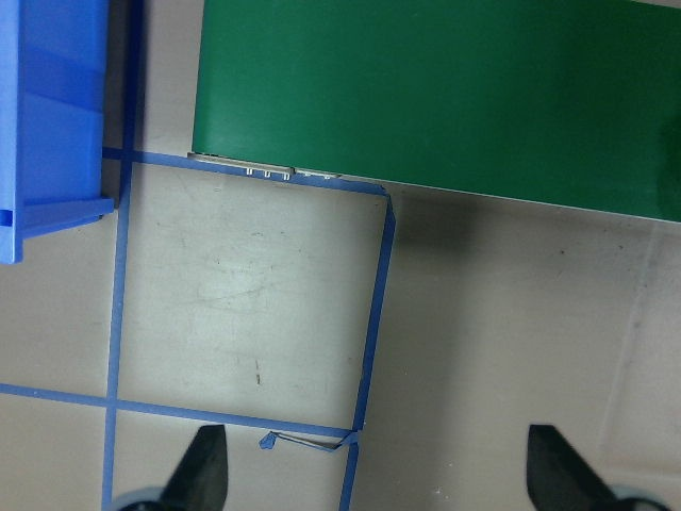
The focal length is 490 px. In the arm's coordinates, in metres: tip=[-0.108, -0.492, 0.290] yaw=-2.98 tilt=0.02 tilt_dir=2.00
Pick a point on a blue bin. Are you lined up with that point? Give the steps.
Blue bin: at (53, 42)
Going straight down, the gripper lands at: (357, 278)
Gap right in the picture ≈ -0.209 m
Gap up in the picture ≈ 0.187 m
Picture right, in the arm's axes = (cos(yaw), sin(yaw)) = (cos(-2.98), sin(-2.98)) = (-0.987, -0.161)
Picture up, in the arm's axes = (-sin(yaw), cos(yaw)) = (0.161, -0.987)
Move = gap right × picture right + gap up × picture up = -0.209 × (-0.987, -0.161) + 0.187 × (0.161, -0.987) = (0.236, -0.151) m
Target = tip + move = (-0.108, -0.492) + (0.236, -0.151) = (0.128, -0.643) m
Length of the move = √(0.236² + (-0.151)²) = 0.280 m
Lined up (within 0.02 m)? 0.280 ≥ 0.02, so no
